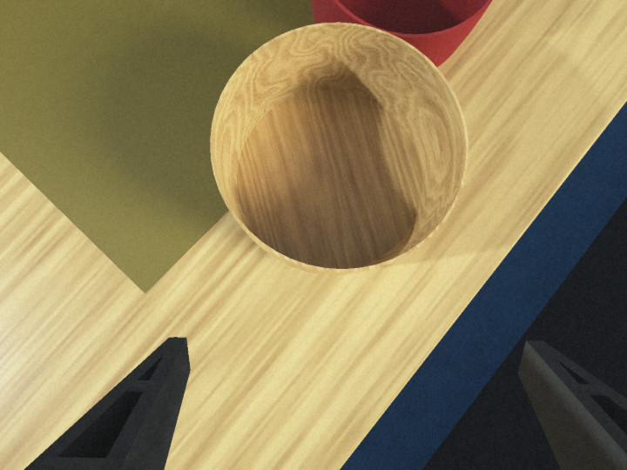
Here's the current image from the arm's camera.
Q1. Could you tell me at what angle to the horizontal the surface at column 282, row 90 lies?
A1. 85 degrees

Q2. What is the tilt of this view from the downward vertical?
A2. 9 degrees

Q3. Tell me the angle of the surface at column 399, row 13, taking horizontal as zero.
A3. 0 degrees

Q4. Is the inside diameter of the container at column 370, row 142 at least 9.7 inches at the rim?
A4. no

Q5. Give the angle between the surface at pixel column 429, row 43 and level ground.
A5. 90 degrees

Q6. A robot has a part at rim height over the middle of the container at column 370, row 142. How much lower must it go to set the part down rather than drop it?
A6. 2.7 inches

